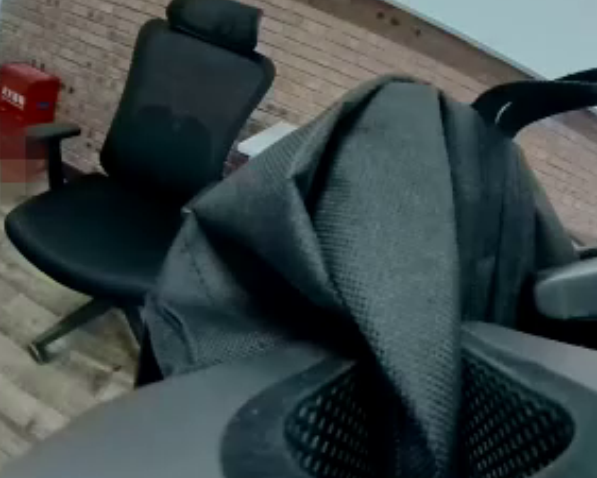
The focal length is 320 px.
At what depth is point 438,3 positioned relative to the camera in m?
0.99

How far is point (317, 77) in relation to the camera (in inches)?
53.24

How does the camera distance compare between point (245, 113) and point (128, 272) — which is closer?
point (128, 272)

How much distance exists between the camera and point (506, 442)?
0.223 ft

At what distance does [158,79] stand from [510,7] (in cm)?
144.3

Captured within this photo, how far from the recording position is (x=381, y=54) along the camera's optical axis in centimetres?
124.5

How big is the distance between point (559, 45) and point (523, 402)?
1.65 m

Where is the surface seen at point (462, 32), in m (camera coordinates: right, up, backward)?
(0.636, 0.854, -1.024)

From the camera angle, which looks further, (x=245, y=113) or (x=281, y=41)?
(x=281, y=41)

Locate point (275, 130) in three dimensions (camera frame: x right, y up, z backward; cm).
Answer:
(-10.3, 41.1, -122.9)

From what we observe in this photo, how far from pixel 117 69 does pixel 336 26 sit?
3.729ft

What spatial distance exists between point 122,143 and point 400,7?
1.20m

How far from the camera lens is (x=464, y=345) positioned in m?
0.09

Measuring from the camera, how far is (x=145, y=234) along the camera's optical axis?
97.0 cm

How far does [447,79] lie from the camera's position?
1230 millimetres

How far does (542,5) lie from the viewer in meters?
0.87

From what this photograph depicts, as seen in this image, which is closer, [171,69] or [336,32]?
[171,69]

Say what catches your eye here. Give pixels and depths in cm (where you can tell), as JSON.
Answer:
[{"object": "chair", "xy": [132, 190], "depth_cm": 116.5}, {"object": "bag", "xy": [366, 243]}]
